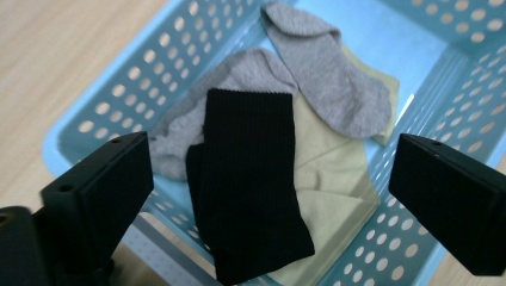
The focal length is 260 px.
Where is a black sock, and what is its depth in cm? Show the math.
Location: (251, 179)
Edge pixels: (190, 191), (293, 176)
Size in the image = √((293 − 190)² + (191 − 176)²) = 104 px
True size ≈ 8.0 cm
Distance = focal length × true size / size in the image = 260 × 8.0 / 104 = 20.0 cm
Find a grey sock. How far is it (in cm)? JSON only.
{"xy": [325, 72], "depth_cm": 22.0}
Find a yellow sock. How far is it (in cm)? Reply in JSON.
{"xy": [327, 173], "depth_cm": 21.5}
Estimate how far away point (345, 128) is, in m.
0.206
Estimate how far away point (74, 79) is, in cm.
24.3
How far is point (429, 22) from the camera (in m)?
0.239
